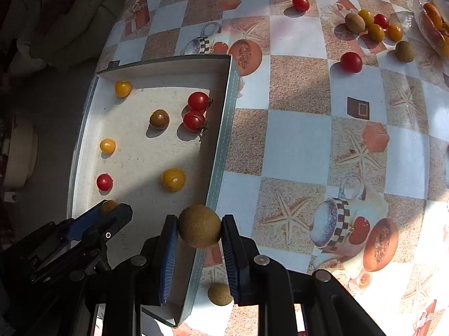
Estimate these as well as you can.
Question: First claim: the yellow tomato at (122, 88) is closer to the camera than the tan round fruit at (199, 224). Second claim: the tan round fruit at (199, 224) is closer to the camera than the yellow tomato at (122, 88). Which should be rejected, the second claim or the first claim? Answer in JSON.
Answer: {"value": "the first claim"}

Question: Taking x as the pixel column, increasing rightward, which object would argmin over x return: the tan round fruit at (199, 224) or the red tomato at (350, 60)? Answer in JSON.
Answer: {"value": "the tan round fruit"}

Question: Towing the yellow tomato at (122, 88) and the red tomato at (350, 60) away from the lens together, is the red tomato at (350, 60) the trailing one? Answer in JSON.
Answer: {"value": "yes"}

Question: If paint floods the photo upward from the bottom, does the tan round fruit at (199, 224) stay clear of it longer than the yellow tomato at (122, 88)? Answer in JSON.
Answer: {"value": "no"}

Question: If a hand at the photo's centre reaches for the yellow tomato at (122, 88), does it go left or right? Answer in JSON.
Answer: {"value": "left"}

Question: Trimming a strip off just one side edge, which side, right or left, would you crop to cut out the red tomato at (350, 60) but keep the yellow tomato at (122, 88)? Answer in JSON.
Answer: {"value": "right"}

